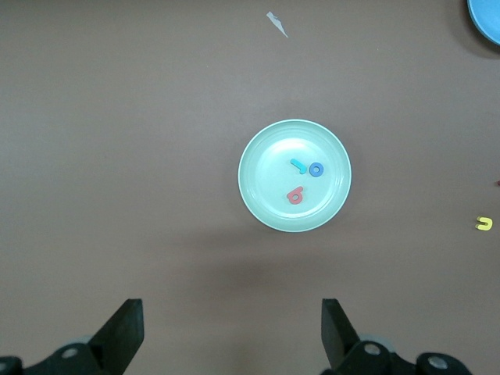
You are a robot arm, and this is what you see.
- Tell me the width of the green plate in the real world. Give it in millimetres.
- about 196 mm
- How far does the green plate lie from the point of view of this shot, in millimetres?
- about 545 mm
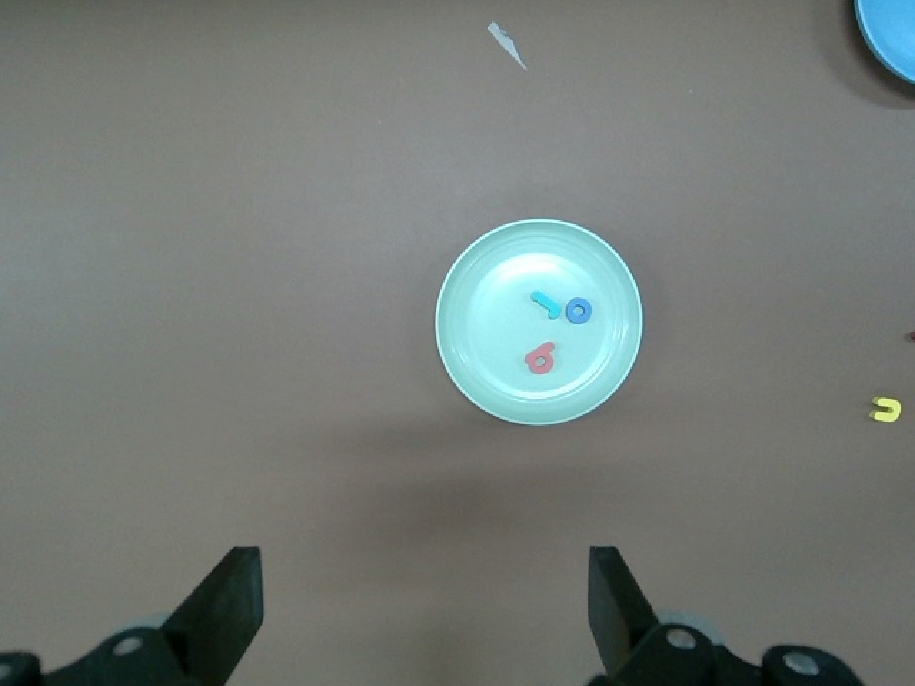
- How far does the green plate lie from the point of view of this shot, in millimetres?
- about 544 mm
